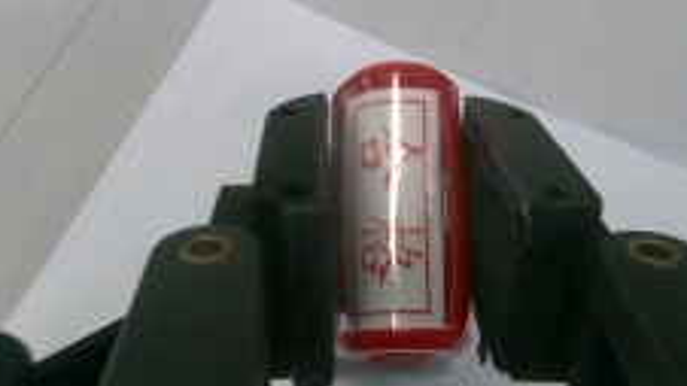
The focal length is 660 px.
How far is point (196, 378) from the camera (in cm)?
6.0
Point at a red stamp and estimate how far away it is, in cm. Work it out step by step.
Pixel: (396, 217)
Opposite edges: (394, 61), (404, 353)
Apparent size = √((404 − 394)² + (353 − 61)²) = 292 px
Real size ≈ 4.8 cm
Distance from the camera = focal length × real size / apparent size = 660 × 4.8 / 292 = 10.8 cm
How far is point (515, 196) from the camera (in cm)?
8.6
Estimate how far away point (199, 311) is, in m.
0.07
